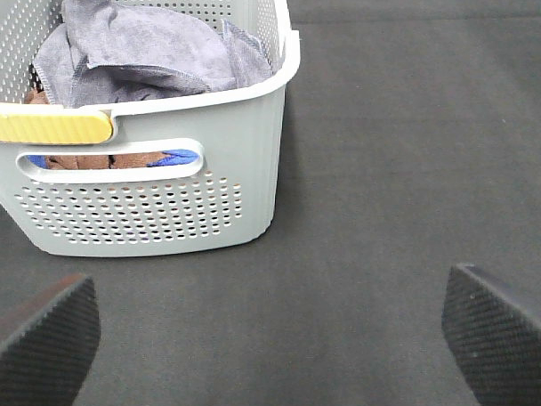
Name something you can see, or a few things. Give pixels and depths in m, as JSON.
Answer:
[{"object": "towel", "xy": [138, 49], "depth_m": 0.504}]

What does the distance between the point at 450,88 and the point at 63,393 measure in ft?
1.935

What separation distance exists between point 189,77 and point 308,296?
0.242 metres

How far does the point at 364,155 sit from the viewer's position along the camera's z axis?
50.2 cm

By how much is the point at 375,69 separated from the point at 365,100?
71 millimetres

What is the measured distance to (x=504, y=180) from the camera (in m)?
0.482

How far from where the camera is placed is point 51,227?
0.365 metres

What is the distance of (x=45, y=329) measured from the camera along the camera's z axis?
3.74 inches

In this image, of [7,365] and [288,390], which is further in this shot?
[288,390]

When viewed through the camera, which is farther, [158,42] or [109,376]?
[158,42]

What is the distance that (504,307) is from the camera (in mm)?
96

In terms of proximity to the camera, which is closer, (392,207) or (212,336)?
(212,336)

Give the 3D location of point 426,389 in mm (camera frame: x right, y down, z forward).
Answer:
(121, 144, 349)

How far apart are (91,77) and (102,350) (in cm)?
25.3

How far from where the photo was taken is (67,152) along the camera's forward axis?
11.02 inches

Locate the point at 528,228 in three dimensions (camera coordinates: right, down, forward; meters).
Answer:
(0.256, 0.025, 0.443)

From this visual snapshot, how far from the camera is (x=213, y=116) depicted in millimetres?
275

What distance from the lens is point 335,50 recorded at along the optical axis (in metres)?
0.634
